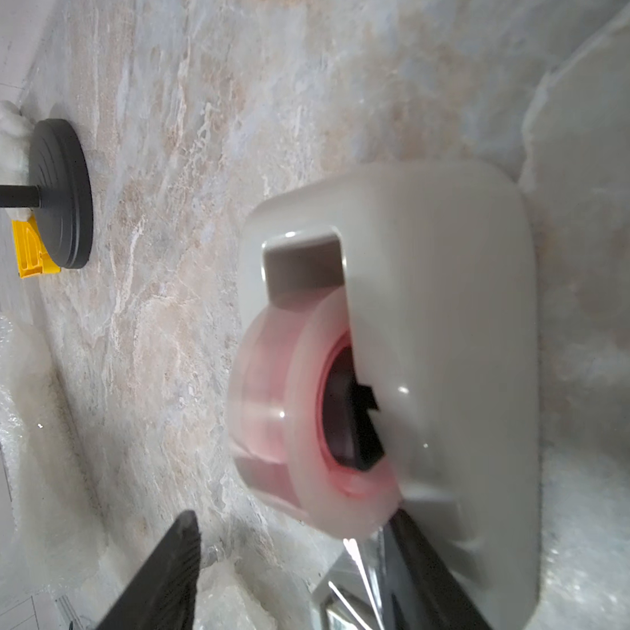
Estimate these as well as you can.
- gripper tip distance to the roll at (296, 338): 0.048 meters
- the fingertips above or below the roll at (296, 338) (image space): below
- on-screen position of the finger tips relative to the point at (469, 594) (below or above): above
